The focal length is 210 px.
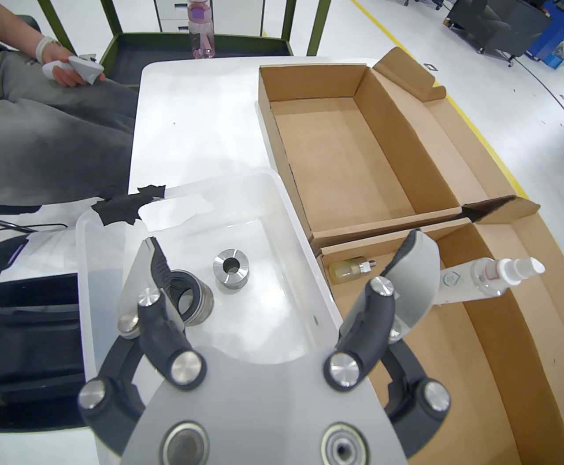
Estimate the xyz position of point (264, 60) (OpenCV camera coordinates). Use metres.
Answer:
(-0.021, -0.379, 0.470)

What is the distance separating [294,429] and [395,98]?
0.457 metres

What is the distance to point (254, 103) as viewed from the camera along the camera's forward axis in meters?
0.409

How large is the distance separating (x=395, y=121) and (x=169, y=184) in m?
0.383

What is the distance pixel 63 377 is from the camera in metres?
0.430

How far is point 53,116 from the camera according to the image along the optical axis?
1.347 ft

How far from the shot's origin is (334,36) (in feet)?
6.030

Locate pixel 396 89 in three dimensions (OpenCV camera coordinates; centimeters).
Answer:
(24.2, -26.7, 39.3)

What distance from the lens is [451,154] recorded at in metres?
0.367

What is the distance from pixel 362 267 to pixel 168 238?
0.259m

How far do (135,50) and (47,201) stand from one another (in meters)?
0.661

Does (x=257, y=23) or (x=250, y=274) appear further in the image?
(x=257, y=23)

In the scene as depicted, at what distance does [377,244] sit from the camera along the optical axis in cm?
23.8

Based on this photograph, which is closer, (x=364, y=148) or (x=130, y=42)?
(x=364, y=148)

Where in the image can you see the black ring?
[190, 300]

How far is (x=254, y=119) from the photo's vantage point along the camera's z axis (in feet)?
1.281

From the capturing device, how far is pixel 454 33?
7.857ft

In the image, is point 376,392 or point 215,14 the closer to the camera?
point 376,392
